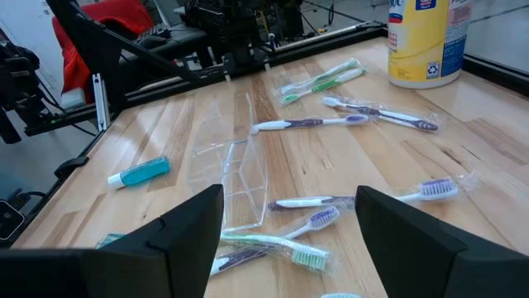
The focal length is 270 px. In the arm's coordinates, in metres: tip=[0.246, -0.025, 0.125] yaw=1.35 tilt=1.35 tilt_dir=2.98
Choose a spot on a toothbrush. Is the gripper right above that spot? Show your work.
Toothbrush: pixel (407, 120)
Where the gripper would land: below the image
Gap right in the image ~ 0.153 m
Gap up in the image ~ 0.244 m
Image right, in the arm's axes = (cos(yaw), sin(yaw)) = (cos(1.35), sin(1.35)) = (0.219, 0.976)
Image up, in the arm's axes = (-sin(yaw), cos(yaw)) = (-0.976, 0.219)
Move = gap right * image right + gap up * image up = 0.153 * (0.219, 0.976) + 0.244 * (-0.976, 0.219) = (-0.205, 0.203) m
New position = tip + move = (0.246, -0.025) + (-0.205, 0.203) = (0.041, 0.178) m
Length of the move = sqrt((-0.205)**2 + 0.203**2) = 0.289 m
Lined up (within 0.02 m)? 0.289 >= 0.02, so no
